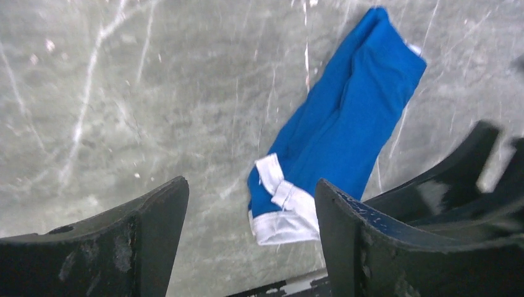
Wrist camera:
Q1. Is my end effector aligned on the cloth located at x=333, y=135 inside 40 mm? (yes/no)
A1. no

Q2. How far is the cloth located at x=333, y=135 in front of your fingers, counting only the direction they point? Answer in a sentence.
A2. Along the tool axis, the cloth located at x=333, y=135 sits beyond the tool tip by 3.1 in.

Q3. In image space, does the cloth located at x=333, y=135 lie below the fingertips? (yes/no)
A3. No.

